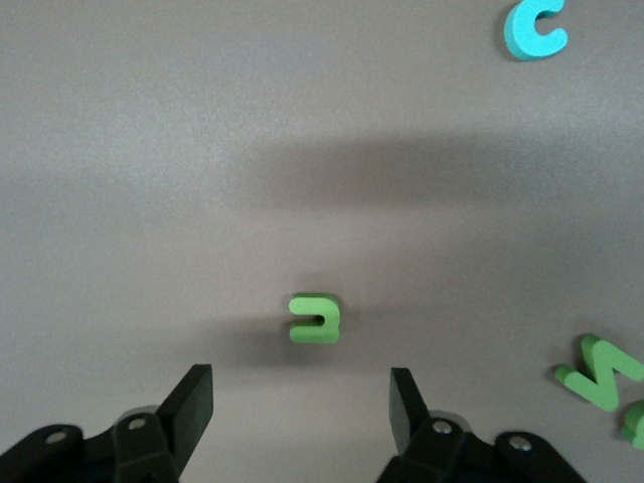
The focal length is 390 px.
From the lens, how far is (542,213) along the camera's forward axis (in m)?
0.18

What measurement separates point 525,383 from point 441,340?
52 mm

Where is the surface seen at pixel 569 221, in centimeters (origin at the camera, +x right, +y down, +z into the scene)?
(11.5, -1.1, 18.3)

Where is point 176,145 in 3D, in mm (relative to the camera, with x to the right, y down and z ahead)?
(-67, -46, 176)

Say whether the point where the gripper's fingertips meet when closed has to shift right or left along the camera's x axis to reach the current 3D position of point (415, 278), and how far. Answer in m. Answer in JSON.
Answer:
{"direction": "right", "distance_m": 0.054}

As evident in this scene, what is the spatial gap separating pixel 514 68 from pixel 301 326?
0.15 meters

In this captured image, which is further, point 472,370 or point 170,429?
point 472,370

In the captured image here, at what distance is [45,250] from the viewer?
0.19m

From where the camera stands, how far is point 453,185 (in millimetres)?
180

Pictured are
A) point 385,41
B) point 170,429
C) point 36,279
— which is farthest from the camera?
point 36,279

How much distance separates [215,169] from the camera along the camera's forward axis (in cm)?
17.9

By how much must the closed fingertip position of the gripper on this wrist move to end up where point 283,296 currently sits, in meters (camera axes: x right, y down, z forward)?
(-0.010, -0.037, 0.028)

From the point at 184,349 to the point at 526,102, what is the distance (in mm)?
201

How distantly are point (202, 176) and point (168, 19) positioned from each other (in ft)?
0.22

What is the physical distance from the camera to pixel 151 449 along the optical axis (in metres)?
0.10

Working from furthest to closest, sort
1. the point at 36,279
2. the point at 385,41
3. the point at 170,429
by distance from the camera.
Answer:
the point at 36,279 → the point at 385,41 → the point at 170,429

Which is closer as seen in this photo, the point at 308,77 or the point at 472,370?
the point at 308,77

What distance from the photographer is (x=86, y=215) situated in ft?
0.60

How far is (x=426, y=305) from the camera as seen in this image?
19.2cm

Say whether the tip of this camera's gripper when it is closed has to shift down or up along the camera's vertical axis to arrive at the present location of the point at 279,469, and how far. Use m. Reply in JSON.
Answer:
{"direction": "down", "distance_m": 0.061}

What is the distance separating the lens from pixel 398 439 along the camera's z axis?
0.436 feet

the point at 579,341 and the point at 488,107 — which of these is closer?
the point at 488,107

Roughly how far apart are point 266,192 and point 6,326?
0.15 metres

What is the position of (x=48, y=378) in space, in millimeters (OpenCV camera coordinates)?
(-144, 69, 202)

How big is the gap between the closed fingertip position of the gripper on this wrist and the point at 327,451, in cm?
6.9

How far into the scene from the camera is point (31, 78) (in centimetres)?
17.0

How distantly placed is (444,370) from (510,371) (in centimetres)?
3.4
